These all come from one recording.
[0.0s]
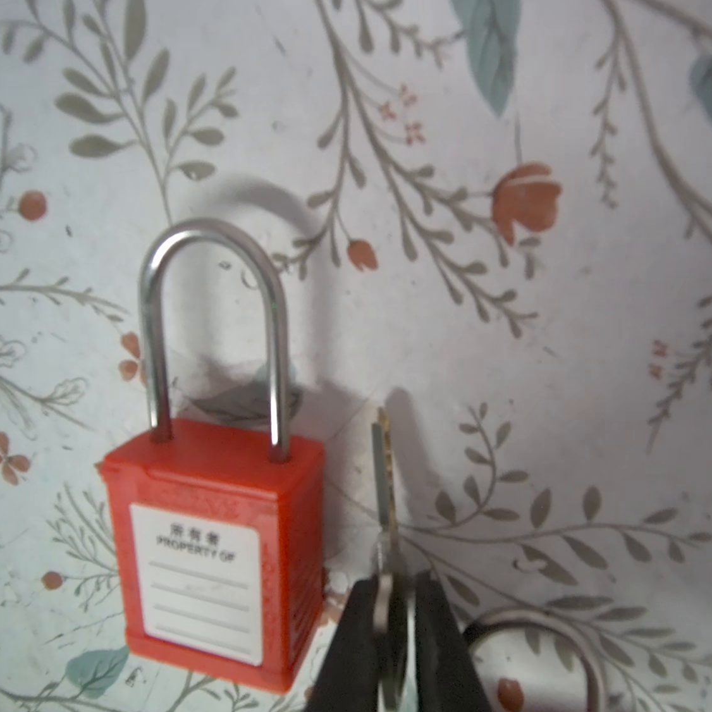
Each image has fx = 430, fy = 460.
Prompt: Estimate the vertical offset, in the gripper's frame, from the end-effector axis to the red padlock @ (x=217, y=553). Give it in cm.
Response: Up: 2.0 cm.

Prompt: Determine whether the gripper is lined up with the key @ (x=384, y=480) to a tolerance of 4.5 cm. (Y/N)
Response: Y.

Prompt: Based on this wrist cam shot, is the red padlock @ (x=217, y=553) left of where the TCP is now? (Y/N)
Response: Y.

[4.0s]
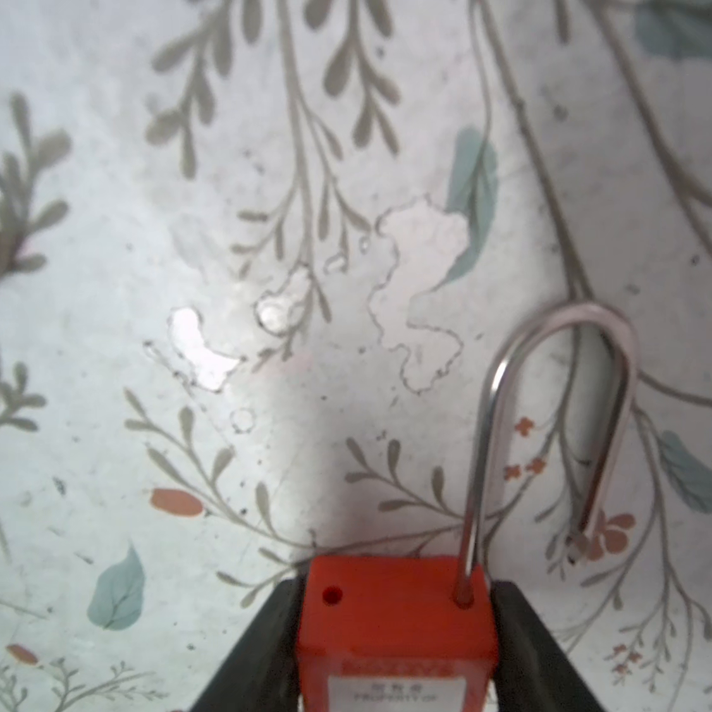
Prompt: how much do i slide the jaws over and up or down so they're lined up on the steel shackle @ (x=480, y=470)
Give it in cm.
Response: Right: 1.8 cm, up: 3.1 cm.

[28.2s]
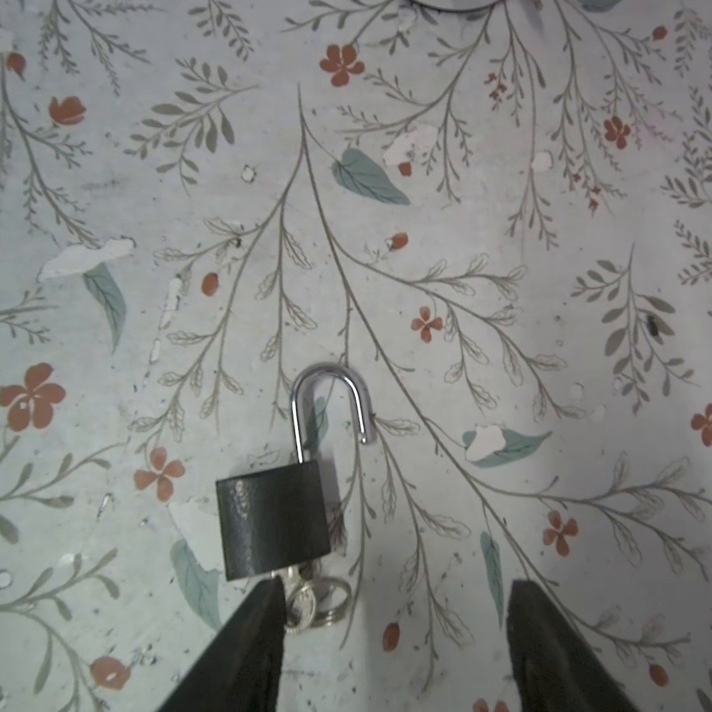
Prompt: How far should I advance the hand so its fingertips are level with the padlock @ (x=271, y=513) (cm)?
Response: ~3.5 cm.

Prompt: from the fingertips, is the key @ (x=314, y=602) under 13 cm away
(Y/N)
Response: Y.

